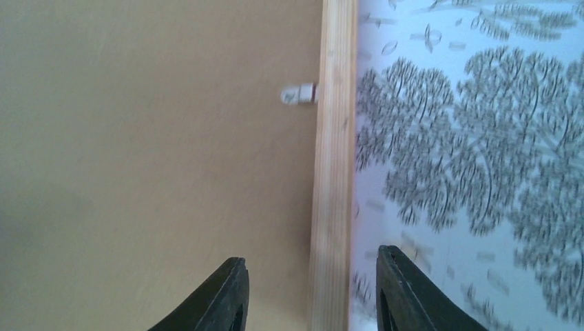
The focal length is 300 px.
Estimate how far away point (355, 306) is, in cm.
12.2
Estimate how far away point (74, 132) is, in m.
0.18
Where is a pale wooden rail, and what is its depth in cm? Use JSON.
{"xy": [335, 118], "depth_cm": 12.9}
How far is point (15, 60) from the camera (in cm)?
20.7
